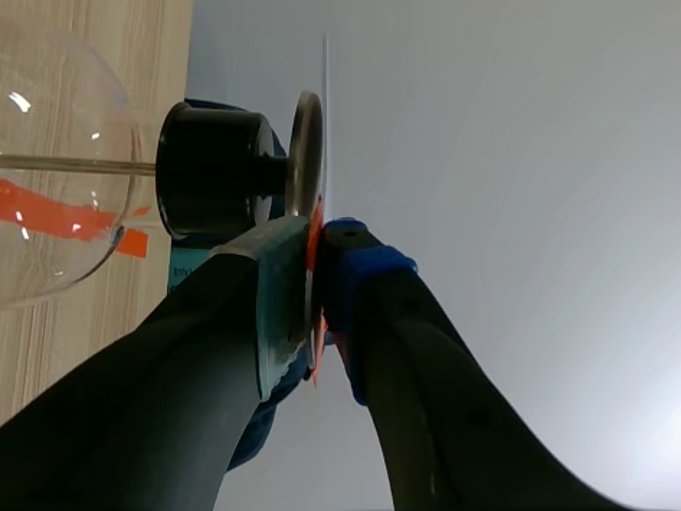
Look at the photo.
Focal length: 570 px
What's the distance to the surface at (637,5) from the camera position (cm)? Answer in JSON.
Answer: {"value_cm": 85.0}
Out of the surface at (536,357) and the surface at (45,79), which one is the farther away? Answer in JSON.
Answer: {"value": "surface at (536,357)"}
whats closer to the camera the surface at (92,87) or the surface at (576,243)
Answer in JSON.
Answer: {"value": "surface at (92,87)"}
